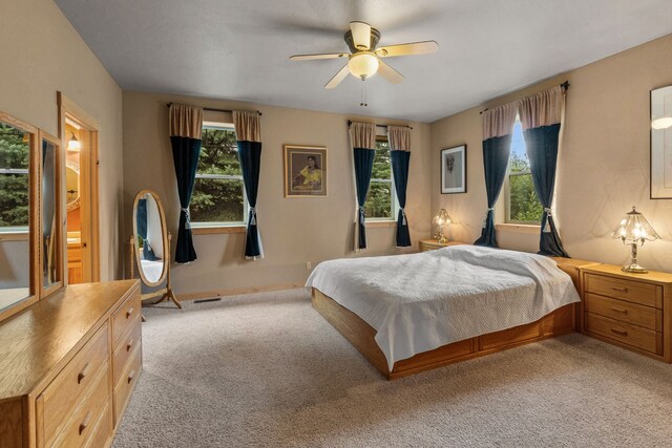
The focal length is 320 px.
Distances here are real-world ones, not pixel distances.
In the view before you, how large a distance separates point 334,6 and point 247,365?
2.79 metres

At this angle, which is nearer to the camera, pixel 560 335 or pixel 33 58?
pixel 33 58

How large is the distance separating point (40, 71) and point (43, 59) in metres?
0.11

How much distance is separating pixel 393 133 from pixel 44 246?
456 cm

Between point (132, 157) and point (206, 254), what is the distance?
4.91 ft

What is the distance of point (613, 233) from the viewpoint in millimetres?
3107

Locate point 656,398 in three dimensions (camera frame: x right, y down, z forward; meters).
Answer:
(2.05, 1.11, 2.07)

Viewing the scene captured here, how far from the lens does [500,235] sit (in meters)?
4.45

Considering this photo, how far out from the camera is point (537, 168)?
12.5ft

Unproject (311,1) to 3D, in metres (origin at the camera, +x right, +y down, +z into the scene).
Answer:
(-0.18, -1.59, 2.32)

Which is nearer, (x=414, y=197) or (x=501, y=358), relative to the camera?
(x=501, y=358)

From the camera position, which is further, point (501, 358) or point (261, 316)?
point (261, 316)

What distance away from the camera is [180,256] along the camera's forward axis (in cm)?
410

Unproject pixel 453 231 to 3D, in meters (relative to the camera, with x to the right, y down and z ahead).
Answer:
(1.91, 0.12, 5.29)

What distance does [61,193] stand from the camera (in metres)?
2.31

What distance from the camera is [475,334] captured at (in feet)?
8.25

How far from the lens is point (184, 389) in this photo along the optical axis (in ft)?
7.33

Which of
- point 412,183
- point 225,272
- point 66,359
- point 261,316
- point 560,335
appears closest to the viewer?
point 66,359

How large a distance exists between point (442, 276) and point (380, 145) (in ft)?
9.84

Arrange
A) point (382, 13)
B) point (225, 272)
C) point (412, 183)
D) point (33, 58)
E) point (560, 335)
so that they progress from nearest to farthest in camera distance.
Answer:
point (33, 58) → point (382, 13) → point (560, 335) → point (225, 272) → point (412, 183)

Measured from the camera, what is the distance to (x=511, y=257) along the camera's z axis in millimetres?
3258

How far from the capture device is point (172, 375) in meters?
2.42

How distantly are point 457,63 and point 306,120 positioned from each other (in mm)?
2249
